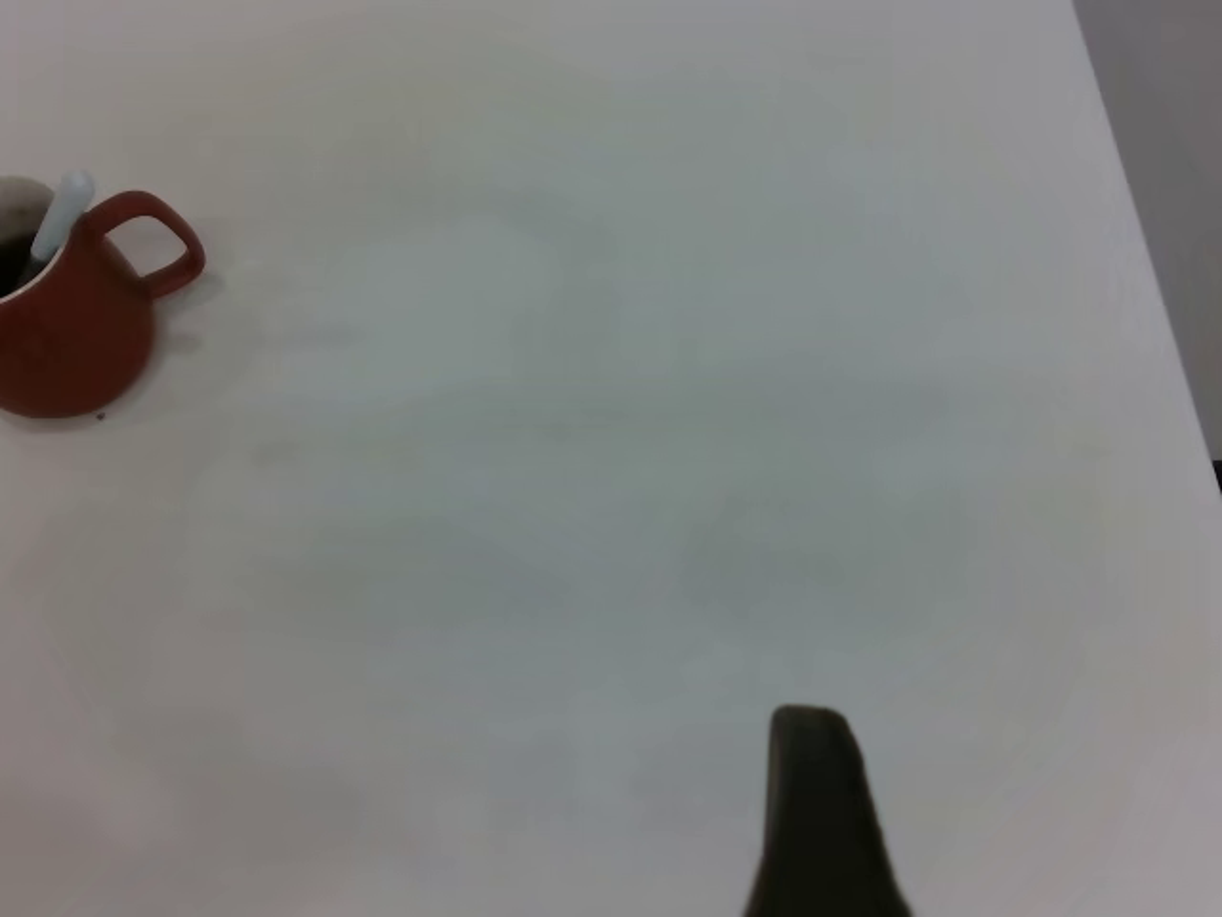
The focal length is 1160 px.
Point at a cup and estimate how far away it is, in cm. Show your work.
Pixel: (77, 325)
Opposite edges: (32, 417), (149, 194)
Size in pixels = √((149 - 32)² + (417 - 194)²) = 252 px
Actual size ≈ 12.1 cm
Depth = focal length · actual size / size in pixels = 1160 · 12.1 / 252 = 55.7 cm
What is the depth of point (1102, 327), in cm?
58.0
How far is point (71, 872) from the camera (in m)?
0.468
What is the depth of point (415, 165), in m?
0.647
